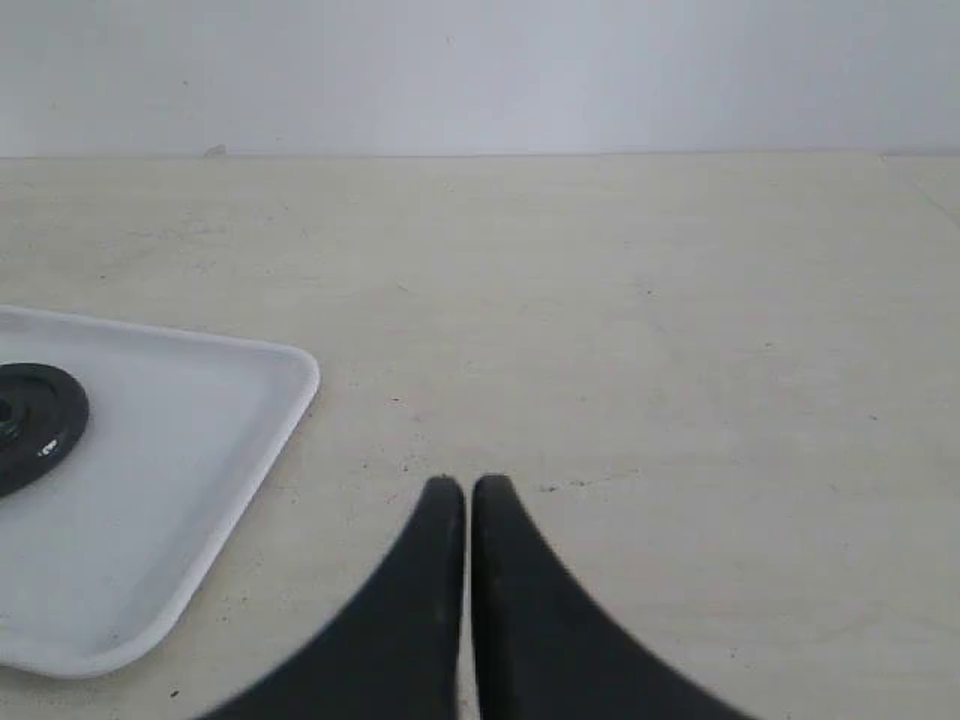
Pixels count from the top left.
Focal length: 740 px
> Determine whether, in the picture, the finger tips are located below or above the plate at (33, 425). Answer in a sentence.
In the picture, the finger tips are below the plate at (33, 425).
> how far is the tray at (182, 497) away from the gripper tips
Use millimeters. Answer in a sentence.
Right now, the tray at (182, 497) is 266 millimeters from the gripper tips.
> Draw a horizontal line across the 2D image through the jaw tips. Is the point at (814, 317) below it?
No.
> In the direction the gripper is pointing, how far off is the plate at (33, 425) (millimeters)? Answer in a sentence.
Ignoring sideways offset, the plate at (33, 425) is ahead of the fingertips along the gripper's axis by 225 millimeters.
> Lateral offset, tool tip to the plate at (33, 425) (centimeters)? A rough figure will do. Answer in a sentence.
Laterally, the plate at (33, 425) lies away from the gripper tips by 21 centimeters left.
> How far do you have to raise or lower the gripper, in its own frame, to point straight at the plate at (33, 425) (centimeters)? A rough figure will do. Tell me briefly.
It's 10 centimeters down.
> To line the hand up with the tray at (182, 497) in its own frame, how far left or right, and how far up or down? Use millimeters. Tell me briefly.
Go 134 millimeters left and 121 millimeters down.
